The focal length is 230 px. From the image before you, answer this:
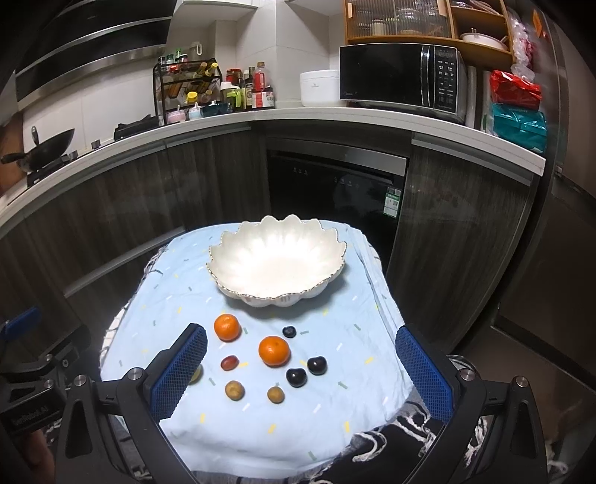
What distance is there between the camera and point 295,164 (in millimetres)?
791

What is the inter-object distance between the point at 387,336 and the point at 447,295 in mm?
358

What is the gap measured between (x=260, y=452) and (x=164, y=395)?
24.2cm

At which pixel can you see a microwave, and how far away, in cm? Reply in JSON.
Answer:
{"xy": [402, 80], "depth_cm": 51.4}

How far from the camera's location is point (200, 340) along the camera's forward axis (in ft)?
0.321

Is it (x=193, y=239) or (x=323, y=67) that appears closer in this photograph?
(x=193, y=239)

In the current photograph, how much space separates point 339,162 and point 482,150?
1.398 ft

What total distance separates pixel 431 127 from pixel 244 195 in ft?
2.545

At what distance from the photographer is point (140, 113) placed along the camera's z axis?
818mm

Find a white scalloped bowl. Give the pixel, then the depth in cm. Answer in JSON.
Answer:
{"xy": [276, 261], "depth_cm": 52.6}

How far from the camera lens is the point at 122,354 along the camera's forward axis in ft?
0.986

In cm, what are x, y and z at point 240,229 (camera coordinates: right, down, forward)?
(-14.8, -6.6, 54.5)

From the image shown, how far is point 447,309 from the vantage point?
57.8cm

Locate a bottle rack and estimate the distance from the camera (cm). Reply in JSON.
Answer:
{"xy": [188, 86], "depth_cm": 82.9}

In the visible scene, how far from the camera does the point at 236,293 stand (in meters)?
0.367

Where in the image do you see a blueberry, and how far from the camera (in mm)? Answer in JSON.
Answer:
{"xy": [289, 331], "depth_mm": 360}

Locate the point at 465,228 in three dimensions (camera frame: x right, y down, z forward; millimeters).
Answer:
(402, -69, 454)

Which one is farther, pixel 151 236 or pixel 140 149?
pixel 151 236

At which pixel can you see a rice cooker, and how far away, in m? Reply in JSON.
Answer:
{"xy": [319, 88], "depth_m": 0.788}

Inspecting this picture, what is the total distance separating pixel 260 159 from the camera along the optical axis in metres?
0.911

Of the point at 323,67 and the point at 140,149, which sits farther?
the point at 323,67

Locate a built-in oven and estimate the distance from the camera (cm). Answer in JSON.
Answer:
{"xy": [335, 194], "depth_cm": 72.4}

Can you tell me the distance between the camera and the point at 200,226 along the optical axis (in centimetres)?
86.1
